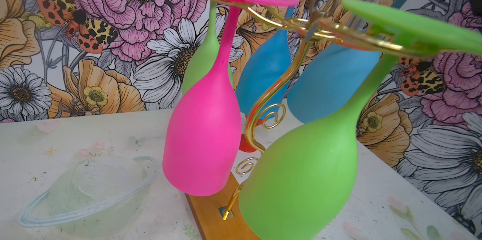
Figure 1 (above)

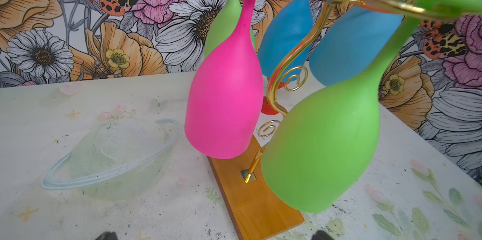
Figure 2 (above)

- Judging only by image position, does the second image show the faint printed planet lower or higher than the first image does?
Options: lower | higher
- higher
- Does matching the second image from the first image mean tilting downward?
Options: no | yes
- yes
